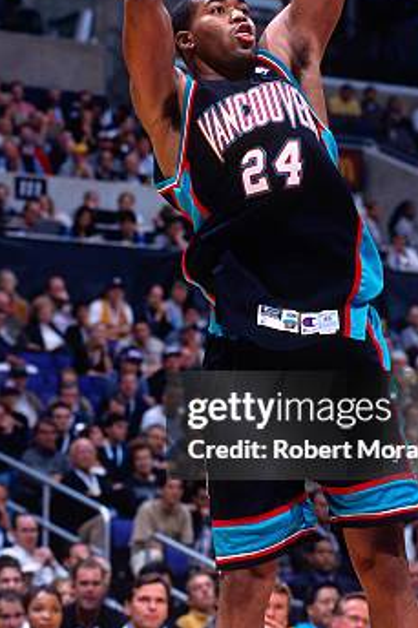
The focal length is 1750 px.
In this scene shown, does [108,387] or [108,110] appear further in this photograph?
[108,110]

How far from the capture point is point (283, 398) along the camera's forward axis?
508cm

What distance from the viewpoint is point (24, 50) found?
896 inches

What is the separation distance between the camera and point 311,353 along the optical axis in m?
5.00

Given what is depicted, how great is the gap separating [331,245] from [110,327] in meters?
10.5

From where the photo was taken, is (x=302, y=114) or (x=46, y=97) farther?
(x=46, y=97)

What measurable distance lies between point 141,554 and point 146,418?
2226mm

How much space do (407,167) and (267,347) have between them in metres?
18.3

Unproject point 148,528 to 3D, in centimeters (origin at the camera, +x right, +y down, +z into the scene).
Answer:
(-42, 150, 1231)

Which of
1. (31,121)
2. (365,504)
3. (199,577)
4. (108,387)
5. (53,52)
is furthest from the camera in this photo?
(53,52)

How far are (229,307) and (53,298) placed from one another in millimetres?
10398

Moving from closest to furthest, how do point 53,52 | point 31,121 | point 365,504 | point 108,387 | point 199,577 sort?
point 365,504, point 199,577, point 108,387, point 31,121, point 53,52

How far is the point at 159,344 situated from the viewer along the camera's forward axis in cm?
1547

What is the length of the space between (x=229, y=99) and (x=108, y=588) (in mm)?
6547

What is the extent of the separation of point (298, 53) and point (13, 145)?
44.2 feet

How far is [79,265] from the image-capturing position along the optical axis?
16327 mm

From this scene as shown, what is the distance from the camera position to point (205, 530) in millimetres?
12889

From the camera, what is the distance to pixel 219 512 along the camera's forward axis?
5.03 meters

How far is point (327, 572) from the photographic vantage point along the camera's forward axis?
469 inches

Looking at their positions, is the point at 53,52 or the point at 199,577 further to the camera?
the point at 53,52

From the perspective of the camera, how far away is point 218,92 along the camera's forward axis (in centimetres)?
517

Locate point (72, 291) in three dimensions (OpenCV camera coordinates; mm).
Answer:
(-1271, -213, 16261)

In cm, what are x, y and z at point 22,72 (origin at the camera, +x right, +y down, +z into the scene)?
(-242, -314, 2266)
